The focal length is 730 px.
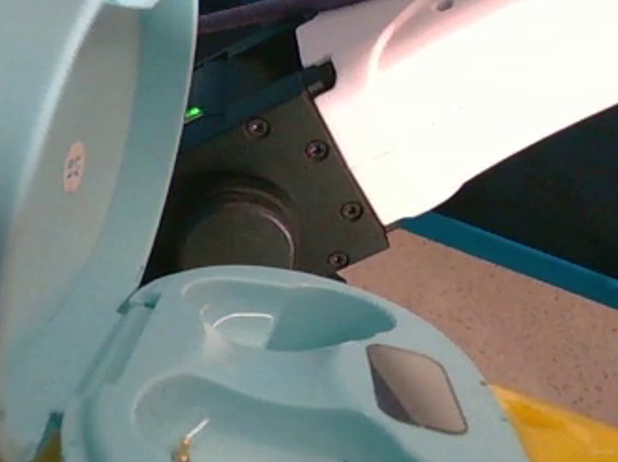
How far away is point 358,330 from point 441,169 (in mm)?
112

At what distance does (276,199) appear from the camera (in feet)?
0.643

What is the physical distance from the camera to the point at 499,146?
8.04 inches

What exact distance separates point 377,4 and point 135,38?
4.75 inches

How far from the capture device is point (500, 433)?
0.258ft

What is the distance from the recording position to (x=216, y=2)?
743 millimetres

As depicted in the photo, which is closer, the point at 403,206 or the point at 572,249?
the point at 403,206

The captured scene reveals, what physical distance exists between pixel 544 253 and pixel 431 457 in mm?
693

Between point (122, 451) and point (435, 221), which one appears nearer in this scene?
point (122, 451)

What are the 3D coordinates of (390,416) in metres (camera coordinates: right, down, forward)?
(0.008, 0.019, 0.077)

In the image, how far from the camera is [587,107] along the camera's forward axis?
0.201 metres

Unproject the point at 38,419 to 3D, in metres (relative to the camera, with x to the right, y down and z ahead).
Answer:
(-0.027, 0.019, 0.075)

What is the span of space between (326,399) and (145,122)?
0.055 meters

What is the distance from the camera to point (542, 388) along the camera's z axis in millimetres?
554

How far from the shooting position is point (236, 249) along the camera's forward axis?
0.193 meters

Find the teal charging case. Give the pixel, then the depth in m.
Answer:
(298, 461), 0.075 m

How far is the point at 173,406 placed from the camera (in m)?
0.076

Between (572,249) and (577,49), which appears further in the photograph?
(572,249)
